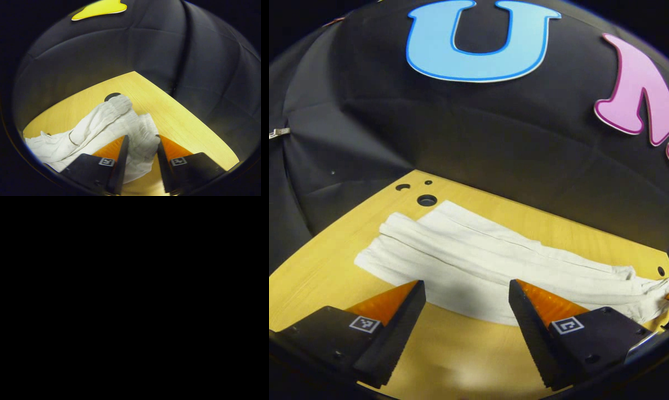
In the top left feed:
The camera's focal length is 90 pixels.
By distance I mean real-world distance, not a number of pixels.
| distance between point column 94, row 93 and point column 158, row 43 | 13.4 inches. |
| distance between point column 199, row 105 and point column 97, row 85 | 20.5 inches. |
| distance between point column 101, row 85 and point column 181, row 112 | 11.1 inches. |
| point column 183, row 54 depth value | 13.4 inches. |
